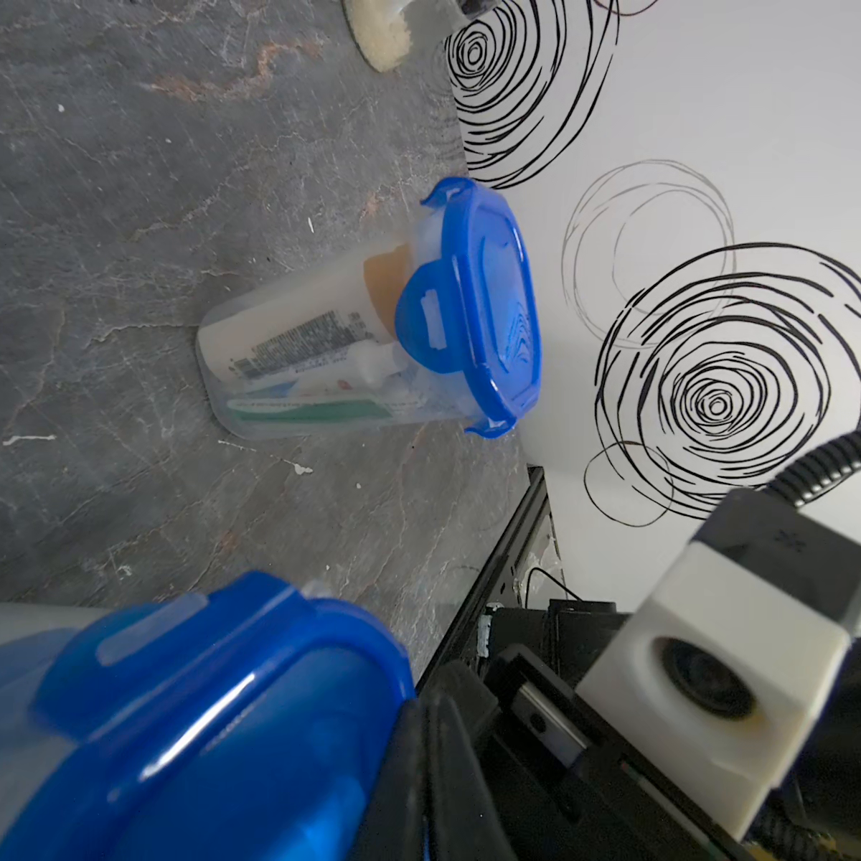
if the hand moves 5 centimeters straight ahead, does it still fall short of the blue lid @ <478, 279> yep
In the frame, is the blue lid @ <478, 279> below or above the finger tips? The blue lid @ <478, 279> appears above the finger tips in the frame.
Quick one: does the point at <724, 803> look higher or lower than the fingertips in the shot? In the shot, the point at <724, 803> appears lower than the fingertips.
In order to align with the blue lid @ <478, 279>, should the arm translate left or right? Pretty sure it's right.
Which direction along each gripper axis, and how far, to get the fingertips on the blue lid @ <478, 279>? Shift 1.9 centimeters to the right, 5.9 centimeters up and 10.4 centimeters forward.
